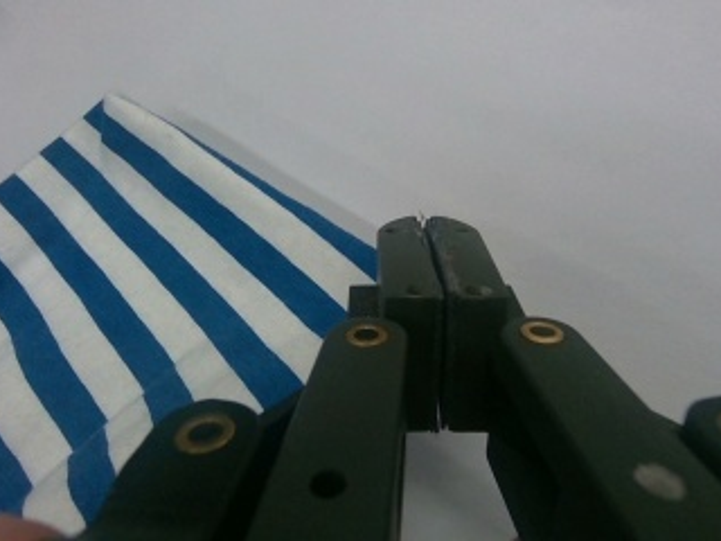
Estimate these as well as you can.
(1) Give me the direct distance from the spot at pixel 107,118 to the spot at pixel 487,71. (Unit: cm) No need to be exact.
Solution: About 14cm.
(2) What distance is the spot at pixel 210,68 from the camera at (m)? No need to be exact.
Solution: Its depth is about 0.20m.
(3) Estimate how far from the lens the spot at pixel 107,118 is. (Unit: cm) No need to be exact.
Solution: I'd estimate 18cm.
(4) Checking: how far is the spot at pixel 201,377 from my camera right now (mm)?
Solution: About 121mm from the camera.
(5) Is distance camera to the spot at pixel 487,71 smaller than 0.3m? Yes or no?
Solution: yes
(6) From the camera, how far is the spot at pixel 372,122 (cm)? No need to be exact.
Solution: About 17cm.
